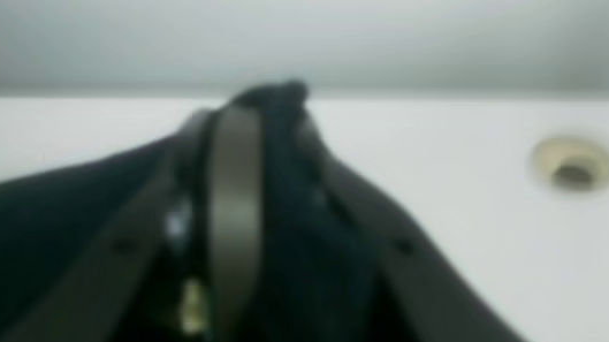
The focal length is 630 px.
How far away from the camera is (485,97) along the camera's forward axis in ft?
1.988

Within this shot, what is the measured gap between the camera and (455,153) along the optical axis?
57.0cm

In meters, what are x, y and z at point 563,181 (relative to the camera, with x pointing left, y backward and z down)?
(-0.212, -0.534, 0.009)

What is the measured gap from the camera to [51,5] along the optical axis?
61.6cm

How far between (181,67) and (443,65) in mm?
259

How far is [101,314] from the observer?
2.74 inches

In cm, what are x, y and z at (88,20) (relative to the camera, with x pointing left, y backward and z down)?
(21.7, -62.1, -15.0)

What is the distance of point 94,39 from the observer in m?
0.637

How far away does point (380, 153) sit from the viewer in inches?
22.79

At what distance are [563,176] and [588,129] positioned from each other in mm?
61

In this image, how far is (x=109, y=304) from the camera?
0.234ft

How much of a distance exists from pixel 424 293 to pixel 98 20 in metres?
0.608

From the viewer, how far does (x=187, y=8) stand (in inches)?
23.26

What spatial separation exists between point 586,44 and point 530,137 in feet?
0.291

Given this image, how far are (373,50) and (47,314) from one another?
539mm

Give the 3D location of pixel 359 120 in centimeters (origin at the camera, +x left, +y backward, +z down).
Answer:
(-5.2, -61.3, -4.8)

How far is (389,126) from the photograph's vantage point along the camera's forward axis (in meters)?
0.602
